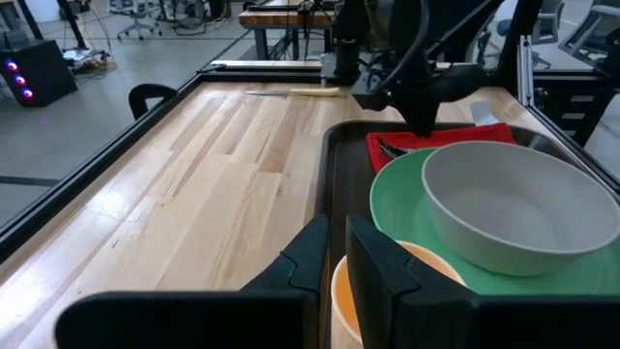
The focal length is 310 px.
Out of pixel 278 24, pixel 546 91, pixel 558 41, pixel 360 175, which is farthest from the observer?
pixel 558 41

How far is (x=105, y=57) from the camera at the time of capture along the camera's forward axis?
142.55 inches

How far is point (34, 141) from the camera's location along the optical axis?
2.35 meters

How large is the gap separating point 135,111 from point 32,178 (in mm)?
1873

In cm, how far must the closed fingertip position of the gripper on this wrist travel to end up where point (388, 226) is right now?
25.9

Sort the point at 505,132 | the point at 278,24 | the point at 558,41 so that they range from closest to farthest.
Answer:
the point at 505,132
the point at 278,24
the point at 558,41

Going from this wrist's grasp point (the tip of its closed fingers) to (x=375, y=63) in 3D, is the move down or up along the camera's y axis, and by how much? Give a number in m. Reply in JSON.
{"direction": "up", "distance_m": 0.169}

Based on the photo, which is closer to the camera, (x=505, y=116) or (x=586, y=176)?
(x=586, y=176)

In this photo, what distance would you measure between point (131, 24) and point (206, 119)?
548.5cm

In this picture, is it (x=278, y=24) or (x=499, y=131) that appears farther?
(x=278, y=24)

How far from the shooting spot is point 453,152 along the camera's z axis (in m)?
0.38

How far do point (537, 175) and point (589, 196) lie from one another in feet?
0.18

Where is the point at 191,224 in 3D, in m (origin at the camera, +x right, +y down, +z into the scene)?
(-0.149, 0.058, 0.387)

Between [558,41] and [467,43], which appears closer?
[467,43]

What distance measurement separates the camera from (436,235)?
0.35 metres

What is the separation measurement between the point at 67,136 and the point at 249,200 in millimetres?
2690

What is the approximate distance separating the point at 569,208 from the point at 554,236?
0.104 ft

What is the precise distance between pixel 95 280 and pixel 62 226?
117 millimetres

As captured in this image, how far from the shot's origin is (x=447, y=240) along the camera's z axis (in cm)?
32.0

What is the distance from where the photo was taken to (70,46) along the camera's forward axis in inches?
145.06

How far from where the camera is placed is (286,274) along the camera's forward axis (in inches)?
2.59

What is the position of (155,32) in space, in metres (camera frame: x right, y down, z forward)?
(-2.577, -2.381, 5.118)

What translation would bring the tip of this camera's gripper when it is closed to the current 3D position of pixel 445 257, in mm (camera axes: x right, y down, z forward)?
(128, 64, 215)

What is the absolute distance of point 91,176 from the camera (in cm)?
46.5

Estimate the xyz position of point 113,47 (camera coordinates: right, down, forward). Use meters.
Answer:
(-2.852, -1.858, 4.466)

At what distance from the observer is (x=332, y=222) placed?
0.38 m

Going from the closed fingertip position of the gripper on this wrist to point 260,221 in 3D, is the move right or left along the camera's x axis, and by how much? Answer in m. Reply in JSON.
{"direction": "left", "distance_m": 0.074}
